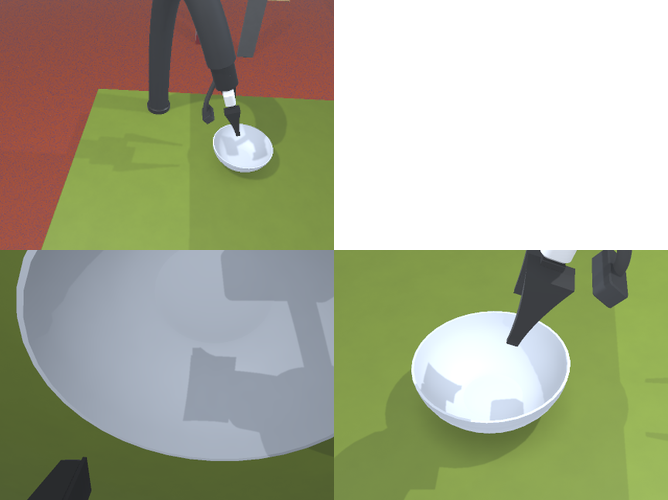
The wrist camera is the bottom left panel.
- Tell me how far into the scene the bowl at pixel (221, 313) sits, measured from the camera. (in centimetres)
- 21.3 centimetres
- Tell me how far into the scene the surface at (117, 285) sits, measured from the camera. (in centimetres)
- 19.8 centimetres
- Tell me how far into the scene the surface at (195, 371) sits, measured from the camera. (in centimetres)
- 24.4 centimetres
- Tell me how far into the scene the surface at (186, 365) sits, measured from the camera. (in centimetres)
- 24.3 centimetres
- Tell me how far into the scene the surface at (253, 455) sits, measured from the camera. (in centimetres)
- 22.1 centimetres
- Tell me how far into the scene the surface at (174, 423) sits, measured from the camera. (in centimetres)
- 24.1 centimetres
